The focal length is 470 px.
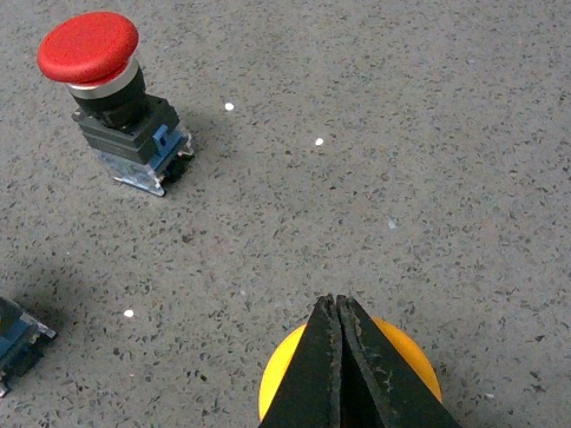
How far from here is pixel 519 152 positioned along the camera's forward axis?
0.216 meters

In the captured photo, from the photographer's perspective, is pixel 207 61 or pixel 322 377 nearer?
pixel 322 377

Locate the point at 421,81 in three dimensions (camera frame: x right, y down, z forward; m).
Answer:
(0.072, -0.070, 0.248)

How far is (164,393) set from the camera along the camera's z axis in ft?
0.575

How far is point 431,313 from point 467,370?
0.024 m

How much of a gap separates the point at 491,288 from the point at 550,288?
2.2 centimetres

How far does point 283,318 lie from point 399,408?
0.120m

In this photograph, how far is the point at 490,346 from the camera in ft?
0.565

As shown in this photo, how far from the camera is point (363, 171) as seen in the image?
0.724 ft

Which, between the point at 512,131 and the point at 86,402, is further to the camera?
the point at 512,131

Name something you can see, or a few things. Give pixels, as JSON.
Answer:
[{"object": "yellow button", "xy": [411, 354]}]

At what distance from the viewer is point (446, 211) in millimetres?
204

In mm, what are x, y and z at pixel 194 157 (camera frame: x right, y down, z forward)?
(-46, -29, 237)

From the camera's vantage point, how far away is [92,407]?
17.5 centimetres

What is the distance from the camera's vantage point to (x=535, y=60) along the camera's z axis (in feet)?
0.810

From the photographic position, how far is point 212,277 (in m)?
0.199

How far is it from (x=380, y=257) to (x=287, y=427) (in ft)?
0.451

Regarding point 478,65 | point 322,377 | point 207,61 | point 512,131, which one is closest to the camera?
point 322,377
